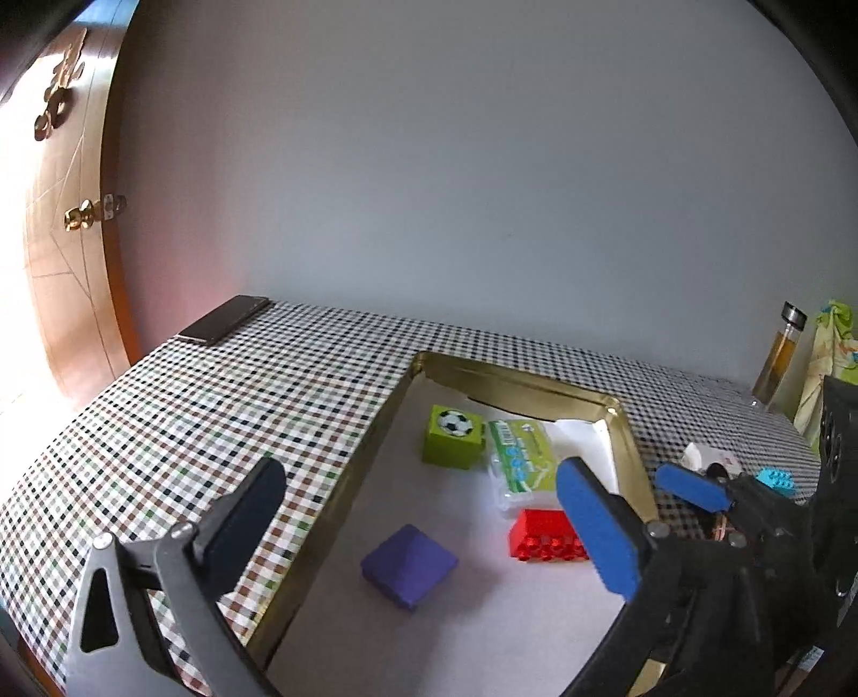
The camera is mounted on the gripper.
To make the purple block at (409, 562) as far from the camera as the green packet at (523, 446), which way would the purple block at (409, 562) need to move, away from the camera or toward the camera?
away from the camera
Would a stick that only spans the distance from the camera to the purple block at (409, 562) be long enough to touch the green packet at (523, 446) from the camera?
no
